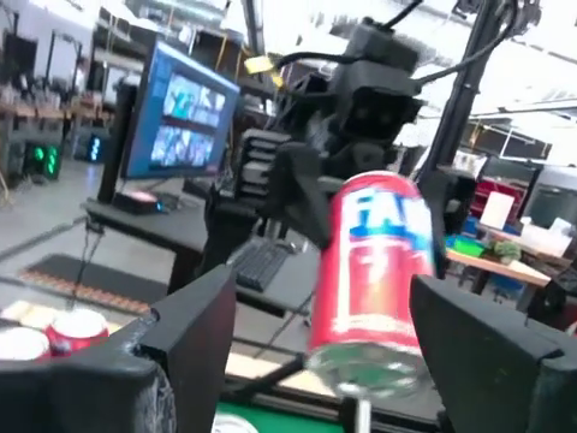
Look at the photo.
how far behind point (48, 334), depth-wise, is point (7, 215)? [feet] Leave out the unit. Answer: 10.1
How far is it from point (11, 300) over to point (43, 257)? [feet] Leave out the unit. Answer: 2.1
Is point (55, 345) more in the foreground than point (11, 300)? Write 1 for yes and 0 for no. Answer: 1
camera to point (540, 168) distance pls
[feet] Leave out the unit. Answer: 15.3
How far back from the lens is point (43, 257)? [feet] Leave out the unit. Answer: 9.5
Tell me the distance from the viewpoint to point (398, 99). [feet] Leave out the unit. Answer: 0.9
